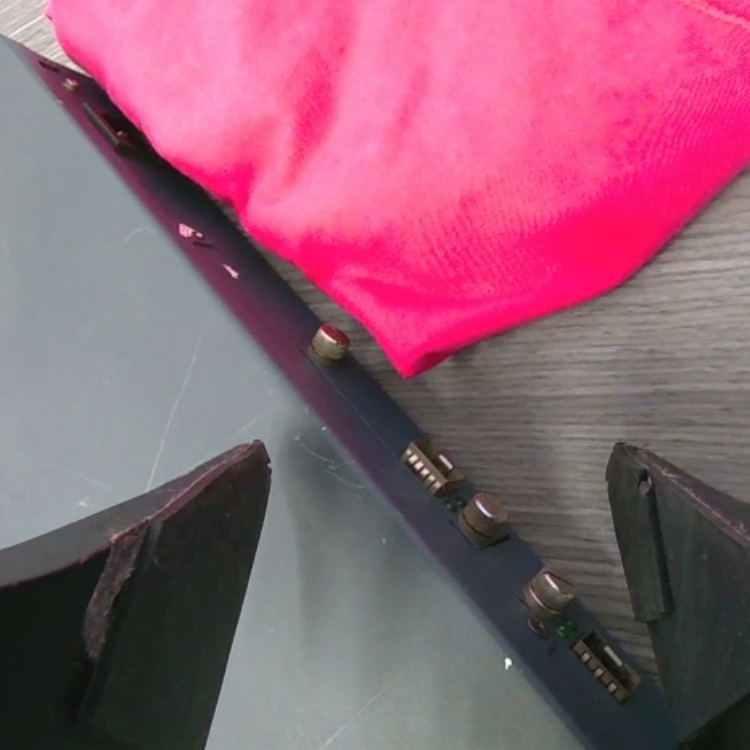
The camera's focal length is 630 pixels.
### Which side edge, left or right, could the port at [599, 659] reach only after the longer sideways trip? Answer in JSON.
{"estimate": "left"}

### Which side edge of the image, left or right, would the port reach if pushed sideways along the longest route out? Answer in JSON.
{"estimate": "left"}

